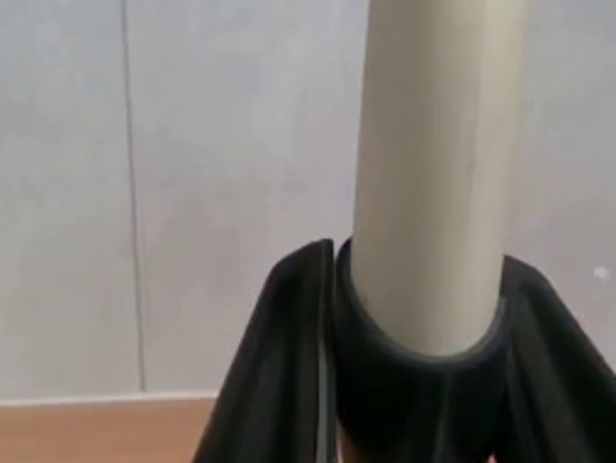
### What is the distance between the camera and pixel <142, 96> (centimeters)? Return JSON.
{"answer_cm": 67.1}

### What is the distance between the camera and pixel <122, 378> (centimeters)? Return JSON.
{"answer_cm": 77.7}

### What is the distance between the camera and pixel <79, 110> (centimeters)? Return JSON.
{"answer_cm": 66.7}

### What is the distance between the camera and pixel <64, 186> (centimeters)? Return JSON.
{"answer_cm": 69.2}

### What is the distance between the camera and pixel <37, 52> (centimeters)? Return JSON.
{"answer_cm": 64.3}

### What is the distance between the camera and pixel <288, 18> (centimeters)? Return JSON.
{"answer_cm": 66.7}

